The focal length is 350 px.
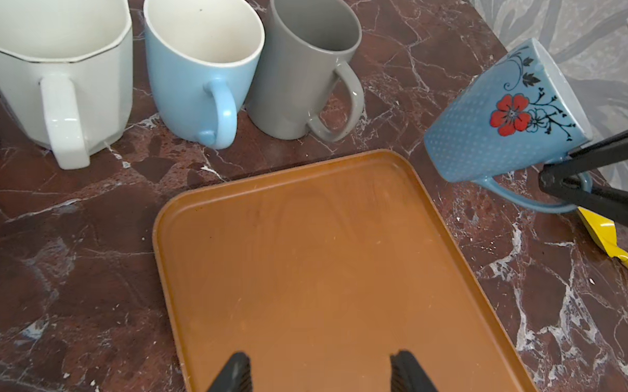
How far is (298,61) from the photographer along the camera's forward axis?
27.1 cm

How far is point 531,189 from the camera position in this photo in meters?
0.47

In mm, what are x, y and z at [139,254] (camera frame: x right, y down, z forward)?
(-128, 40, 263)

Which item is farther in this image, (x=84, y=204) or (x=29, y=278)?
(x=84, y=204)

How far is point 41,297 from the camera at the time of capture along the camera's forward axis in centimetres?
23.2

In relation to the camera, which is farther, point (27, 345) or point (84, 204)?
point (84, 204)

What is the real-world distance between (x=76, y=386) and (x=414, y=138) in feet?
1.26

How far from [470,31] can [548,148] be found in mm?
467

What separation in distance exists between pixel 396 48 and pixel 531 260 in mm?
322

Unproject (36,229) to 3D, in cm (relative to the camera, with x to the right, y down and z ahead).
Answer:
(-19.1, 2.1, 24.6)

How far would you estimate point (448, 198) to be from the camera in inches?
15.97

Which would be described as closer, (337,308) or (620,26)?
(337,308)

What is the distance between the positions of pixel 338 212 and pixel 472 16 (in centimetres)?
53.7

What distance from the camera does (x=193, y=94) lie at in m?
0.25

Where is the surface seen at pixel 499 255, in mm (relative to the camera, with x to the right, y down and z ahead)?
(211, 62, 396)

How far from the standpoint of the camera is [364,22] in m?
0.51

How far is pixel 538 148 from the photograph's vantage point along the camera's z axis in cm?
24.2

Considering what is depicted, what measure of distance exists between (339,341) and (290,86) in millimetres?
200

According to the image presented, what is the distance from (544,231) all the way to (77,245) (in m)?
0.50

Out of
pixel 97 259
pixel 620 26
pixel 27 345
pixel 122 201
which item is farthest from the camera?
pixel 620 26

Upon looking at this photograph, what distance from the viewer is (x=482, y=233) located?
0.40m

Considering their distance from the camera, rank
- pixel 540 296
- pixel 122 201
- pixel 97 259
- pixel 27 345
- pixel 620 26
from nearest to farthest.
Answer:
pixel 27 345
pixel 97 259
pixel 122 201
pixel 540 296
pixel 620 26

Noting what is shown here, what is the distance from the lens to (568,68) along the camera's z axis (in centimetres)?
63.1
